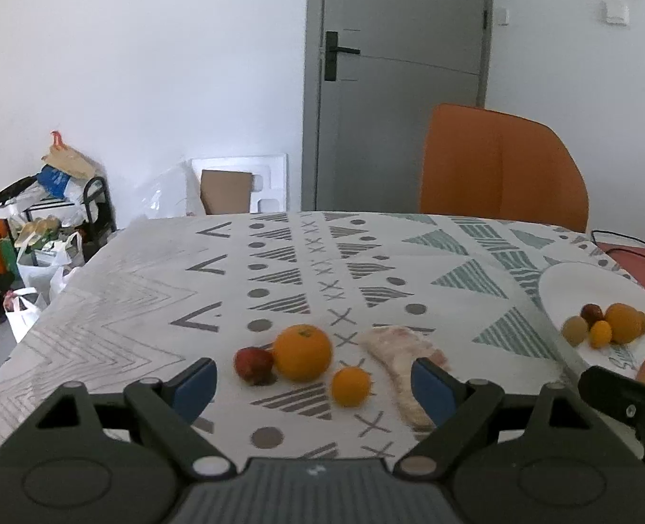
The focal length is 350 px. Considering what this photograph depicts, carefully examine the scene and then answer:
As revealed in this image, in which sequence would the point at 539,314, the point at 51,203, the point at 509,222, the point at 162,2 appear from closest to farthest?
1. the point at 539,314
2. the point at 509,222
3. the point at 162,2
4. the point at 51,203

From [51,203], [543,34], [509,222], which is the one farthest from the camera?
[51,203]

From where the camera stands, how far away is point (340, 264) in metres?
0.35

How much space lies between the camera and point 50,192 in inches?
51.43

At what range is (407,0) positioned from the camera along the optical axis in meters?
1.27

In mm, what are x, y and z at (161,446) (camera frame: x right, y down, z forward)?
(-36, 41, 65)

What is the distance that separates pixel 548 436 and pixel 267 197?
1.68m

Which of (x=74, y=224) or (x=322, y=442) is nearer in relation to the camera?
(x=322, y=442)

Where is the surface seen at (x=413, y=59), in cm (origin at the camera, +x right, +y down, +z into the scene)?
(42.6, -95.0, 142.1)

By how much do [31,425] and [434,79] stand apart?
70.55 inches

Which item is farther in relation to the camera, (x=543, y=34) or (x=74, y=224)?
(x=74, y=224)

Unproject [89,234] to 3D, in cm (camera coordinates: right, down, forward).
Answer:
(-113.9, -14.9, 145.9)

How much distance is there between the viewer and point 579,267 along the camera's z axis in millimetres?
308

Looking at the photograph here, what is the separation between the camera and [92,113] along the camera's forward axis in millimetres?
1371

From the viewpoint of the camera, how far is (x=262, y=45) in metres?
1.35

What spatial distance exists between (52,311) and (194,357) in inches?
6.89

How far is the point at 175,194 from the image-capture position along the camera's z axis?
1.45 meters

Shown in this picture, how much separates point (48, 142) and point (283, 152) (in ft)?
4.27

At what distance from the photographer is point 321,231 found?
42.5cm

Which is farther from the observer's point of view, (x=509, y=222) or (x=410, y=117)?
(x=410, y=117)

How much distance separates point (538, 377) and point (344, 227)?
283 millimetres

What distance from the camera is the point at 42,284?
3.990 feet

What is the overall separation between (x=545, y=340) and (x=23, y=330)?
153.4 centimetres
